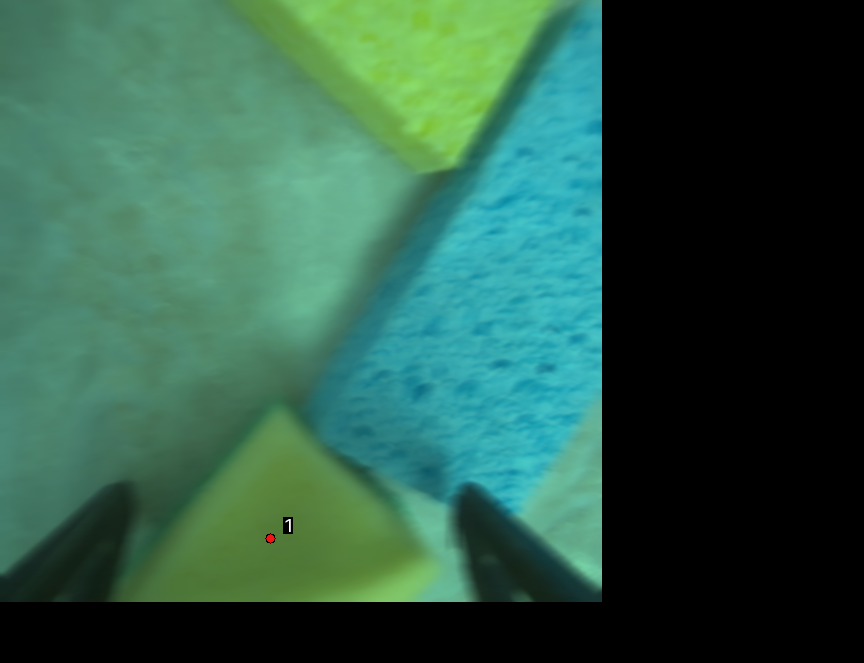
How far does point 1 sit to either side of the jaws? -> left: 0.2 inches
